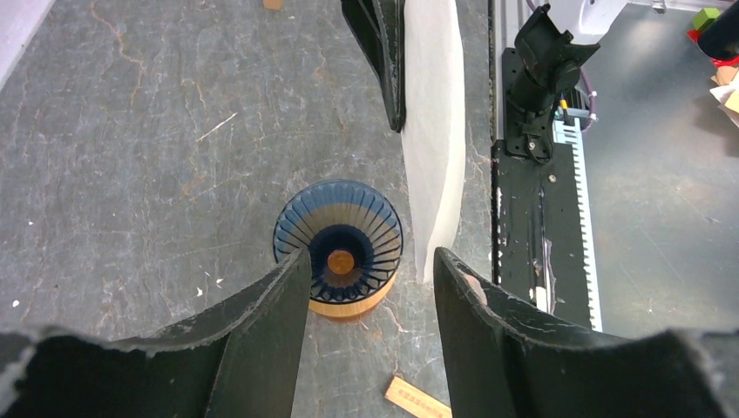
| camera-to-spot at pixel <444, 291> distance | 12.5 centimetres |
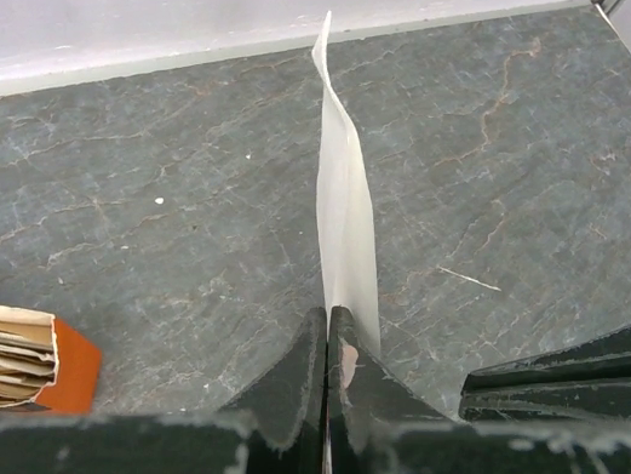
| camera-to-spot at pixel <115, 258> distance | 47.2 centimetres |
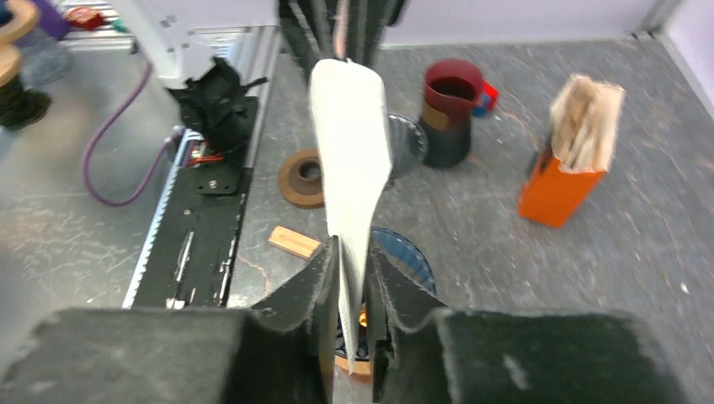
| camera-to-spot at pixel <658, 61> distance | 62.5 centimetres |
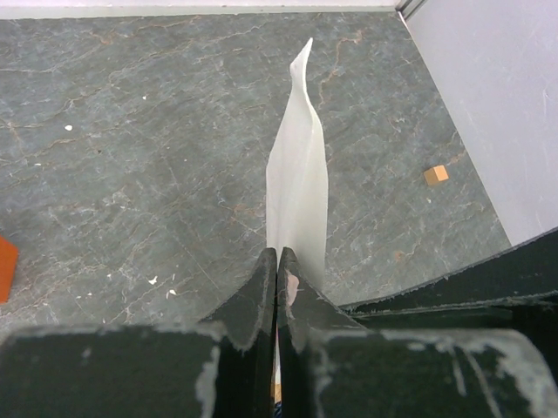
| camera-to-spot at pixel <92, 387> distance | 3.1 centimetres |
